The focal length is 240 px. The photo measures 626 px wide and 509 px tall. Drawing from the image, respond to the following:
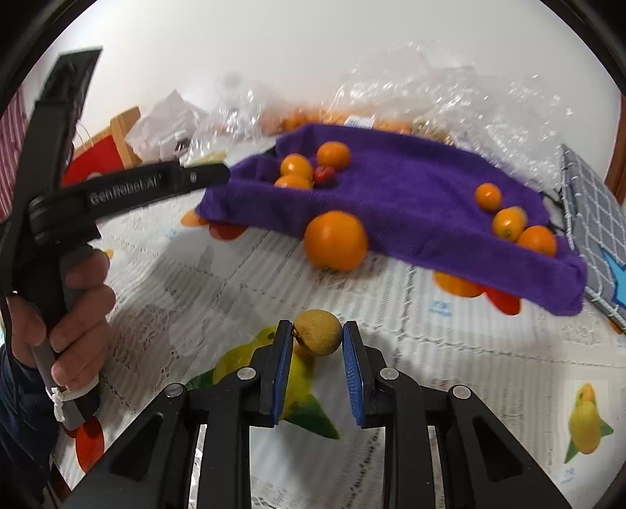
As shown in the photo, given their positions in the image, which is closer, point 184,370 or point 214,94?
point 184,370

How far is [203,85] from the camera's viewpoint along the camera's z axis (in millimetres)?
487

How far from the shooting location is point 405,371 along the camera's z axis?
0.395 ft

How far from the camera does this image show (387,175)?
26.4cm

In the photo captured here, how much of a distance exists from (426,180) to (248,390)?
0.280 metres

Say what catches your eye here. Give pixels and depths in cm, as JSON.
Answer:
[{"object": "small brown fruit", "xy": [318, 332], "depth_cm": 11.7}, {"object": "purple towel", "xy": [411, 196], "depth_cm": 23.0}]

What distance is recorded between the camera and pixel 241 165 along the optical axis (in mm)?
223

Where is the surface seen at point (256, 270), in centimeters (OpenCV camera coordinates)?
(-4.6, 0.3, 17.6)

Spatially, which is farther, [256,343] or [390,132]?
[390,132]

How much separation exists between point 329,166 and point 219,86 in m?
0.534

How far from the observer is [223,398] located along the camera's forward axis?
0.208 ft

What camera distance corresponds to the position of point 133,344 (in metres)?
0.129

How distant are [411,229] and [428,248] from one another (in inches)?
0.77

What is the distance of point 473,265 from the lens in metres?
0.152

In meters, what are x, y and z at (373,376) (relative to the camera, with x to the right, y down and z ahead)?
(0.020, 0.040, 0.080)

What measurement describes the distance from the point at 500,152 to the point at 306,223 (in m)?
0.305

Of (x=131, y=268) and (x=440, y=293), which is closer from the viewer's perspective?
(x=440, y=293)

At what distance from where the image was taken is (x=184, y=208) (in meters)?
0.245
